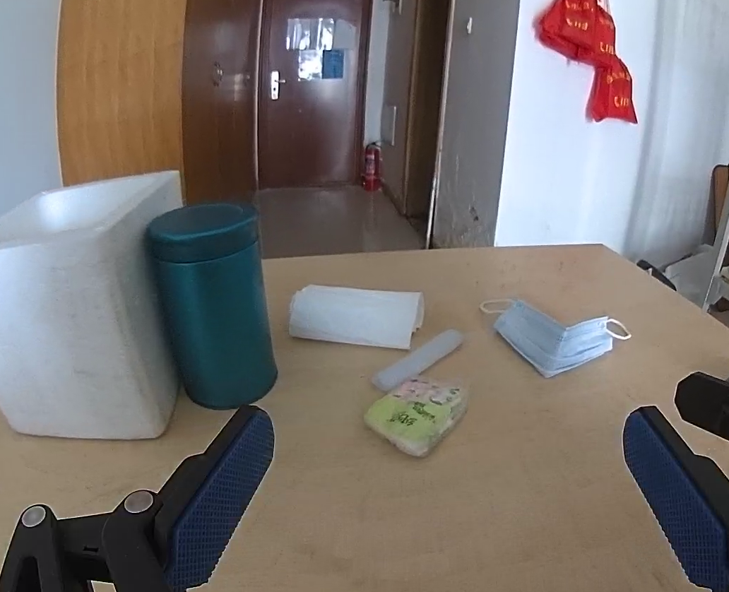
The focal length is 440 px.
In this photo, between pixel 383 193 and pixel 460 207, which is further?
pixel 383 193

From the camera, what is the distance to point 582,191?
1.706 m

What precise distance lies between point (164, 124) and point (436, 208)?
5.192ft

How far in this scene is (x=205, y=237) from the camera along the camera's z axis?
10.79 inches

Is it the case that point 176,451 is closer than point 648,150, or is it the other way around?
point 176,451

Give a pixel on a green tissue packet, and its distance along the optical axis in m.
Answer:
[418, 413], 0.302 m

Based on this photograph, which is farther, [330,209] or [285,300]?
[330,209]

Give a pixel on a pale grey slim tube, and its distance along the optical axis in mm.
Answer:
(418, 359), 377 mm

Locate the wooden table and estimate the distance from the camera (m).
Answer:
[417,557], 0.214 m

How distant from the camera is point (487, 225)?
180.5cm

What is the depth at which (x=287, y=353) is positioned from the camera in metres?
0.400

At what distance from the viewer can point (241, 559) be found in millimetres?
213

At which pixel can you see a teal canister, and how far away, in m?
[213, 306], 0.296 m

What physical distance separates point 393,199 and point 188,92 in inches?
89.76

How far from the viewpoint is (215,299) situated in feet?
0.968

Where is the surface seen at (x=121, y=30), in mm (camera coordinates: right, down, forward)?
(-994, -978, 1246)

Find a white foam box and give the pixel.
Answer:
[67,313]

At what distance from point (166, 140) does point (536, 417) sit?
1.639 meters

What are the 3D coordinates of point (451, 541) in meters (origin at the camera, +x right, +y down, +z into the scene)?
(0.045, 0.144, 0.222)

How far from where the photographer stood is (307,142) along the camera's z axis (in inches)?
155.03

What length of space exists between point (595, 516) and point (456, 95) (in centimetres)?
218.6

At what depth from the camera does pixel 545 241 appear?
180.1 centimetres
